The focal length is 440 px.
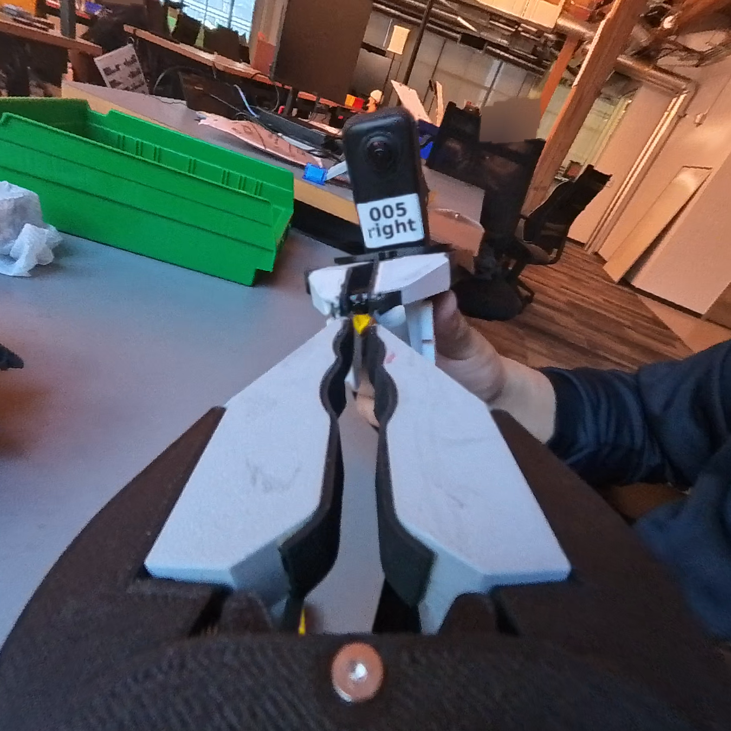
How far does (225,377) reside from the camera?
346 millimetres

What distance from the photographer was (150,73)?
3.088m

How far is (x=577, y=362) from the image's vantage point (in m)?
2.771

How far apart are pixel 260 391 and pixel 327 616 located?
0.164m

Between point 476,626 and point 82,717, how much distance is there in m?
0.046

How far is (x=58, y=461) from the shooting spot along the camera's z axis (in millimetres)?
236

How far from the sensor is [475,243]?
2.273 ft

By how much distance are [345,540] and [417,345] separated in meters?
0.129

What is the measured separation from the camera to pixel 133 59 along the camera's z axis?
112.00 inches

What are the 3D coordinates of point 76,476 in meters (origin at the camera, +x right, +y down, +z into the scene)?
(-0.155, 0.059, 0.233)

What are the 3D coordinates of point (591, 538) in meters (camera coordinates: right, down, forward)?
(0.036, 0.027, 0.069)

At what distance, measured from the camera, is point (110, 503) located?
7.4 centimetres

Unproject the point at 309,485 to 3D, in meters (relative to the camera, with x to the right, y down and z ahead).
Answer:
(-0.010, 0.021, 0.077)

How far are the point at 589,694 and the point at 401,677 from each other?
0.021 meters

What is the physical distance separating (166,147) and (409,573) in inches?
26.61

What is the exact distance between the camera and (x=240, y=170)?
610 mm

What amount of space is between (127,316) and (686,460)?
1.552 ft

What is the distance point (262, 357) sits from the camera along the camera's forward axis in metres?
0.388
